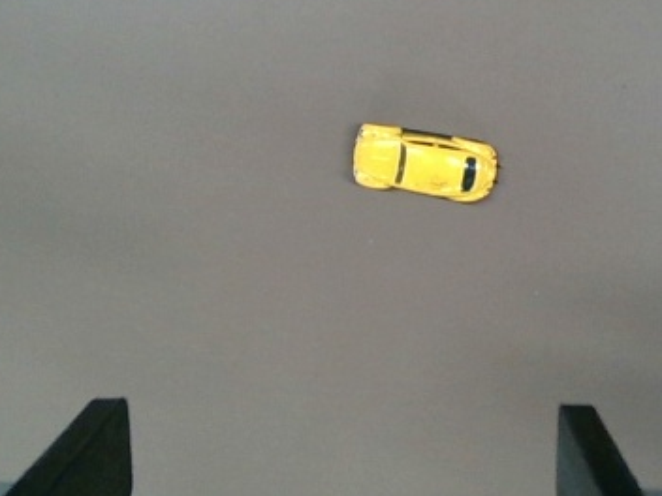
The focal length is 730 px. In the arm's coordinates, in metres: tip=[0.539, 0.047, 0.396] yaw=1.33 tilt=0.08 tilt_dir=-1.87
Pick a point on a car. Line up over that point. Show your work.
Car: pixel (424, 162)
Spot straight below the gripper: (418, 181)
Gap right in the picture: about 0.004 m
Gap up in the picture: about 0.014 m
Picture right, in the arm's axes = (cos(yaw), sin(yaw)) = (cos(1.33), sin(1.33)) = (0.238, 0.971)
Picture up, in the arm's axes = (-sin(yaw), cos(yaw)) = (-0.971, 0.238)
Move = gap right * picture right + gap up * picture up = 0.004 * (0.238, 0.971) + 0.014 * (-0.971, 0.238) = (-0.013, 0.007) m
Goal = tip + move = (0.539, 0.047) + (-0.013, 0.007) = (0.526, 0.054) m
Distance to move = sqrt((-0.013)^2 + 0.007^2) = 0.015 m
Lined up before moving (within 0.02 m)? 0.015 < 0.02, so yes
